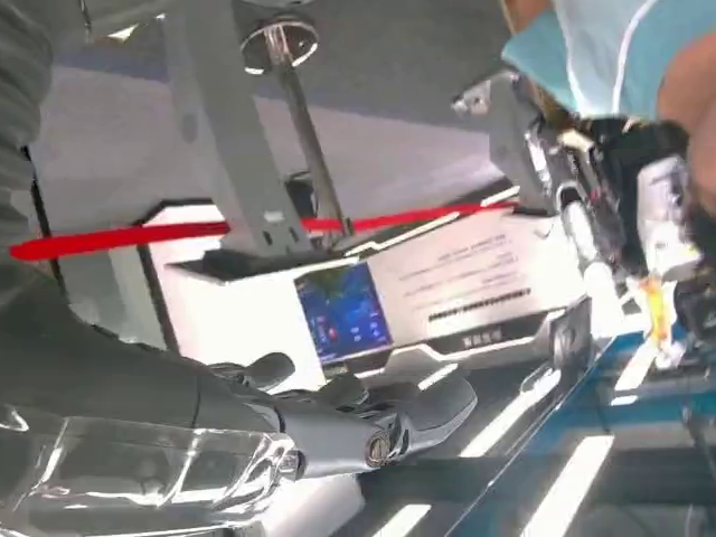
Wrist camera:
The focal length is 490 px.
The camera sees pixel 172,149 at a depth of 8.8 ft.
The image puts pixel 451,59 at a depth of 9.2 ft.
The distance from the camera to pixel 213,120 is 4.6 ft.
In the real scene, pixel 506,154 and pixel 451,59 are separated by 2.6 ft, point to point.
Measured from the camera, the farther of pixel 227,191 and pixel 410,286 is pixel 410,286.
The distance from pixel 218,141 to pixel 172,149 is 4.8 ft.
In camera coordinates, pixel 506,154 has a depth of 10.7 ft.
